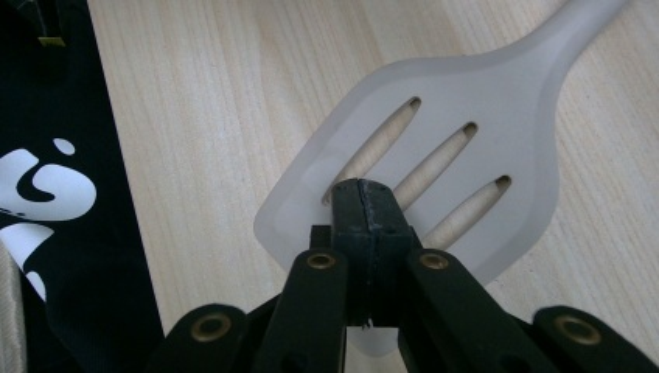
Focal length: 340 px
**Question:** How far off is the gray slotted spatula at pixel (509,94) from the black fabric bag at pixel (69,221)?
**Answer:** 171 mm.

